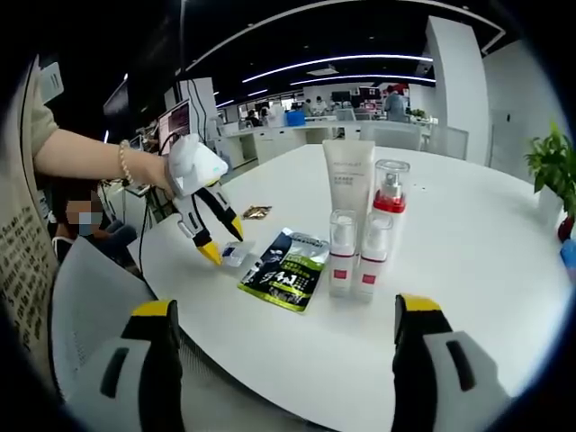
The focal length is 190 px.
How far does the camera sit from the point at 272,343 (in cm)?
18.8

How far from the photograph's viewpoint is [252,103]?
513.3cm

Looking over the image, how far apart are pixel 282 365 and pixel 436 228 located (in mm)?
377

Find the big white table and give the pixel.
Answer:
(485,234)

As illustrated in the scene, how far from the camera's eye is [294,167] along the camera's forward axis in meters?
0.77

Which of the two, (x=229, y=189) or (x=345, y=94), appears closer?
(x=229, y=189)

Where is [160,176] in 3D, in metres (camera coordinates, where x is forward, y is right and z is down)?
(0.233, -0.187, -0.058)

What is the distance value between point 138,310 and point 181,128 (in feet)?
2.38

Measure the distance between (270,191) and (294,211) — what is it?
164 millimetres

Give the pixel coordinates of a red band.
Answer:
(389, 206)

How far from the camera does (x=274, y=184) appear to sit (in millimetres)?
631

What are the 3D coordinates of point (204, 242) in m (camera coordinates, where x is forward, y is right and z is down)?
(0.277, -0.129, 0.042)

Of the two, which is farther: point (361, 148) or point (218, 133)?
point (218, 133)

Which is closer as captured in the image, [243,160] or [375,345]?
[375,345]

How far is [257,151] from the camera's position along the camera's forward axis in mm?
3115

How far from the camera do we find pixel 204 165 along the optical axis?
0.22 meters

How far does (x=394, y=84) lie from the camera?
148.86 inches

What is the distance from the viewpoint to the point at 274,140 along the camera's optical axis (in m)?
2.80

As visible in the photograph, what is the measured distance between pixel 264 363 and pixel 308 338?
0.06 metres

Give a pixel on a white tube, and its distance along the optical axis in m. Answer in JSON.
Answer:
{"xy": [346, 177], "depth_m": 0.210}
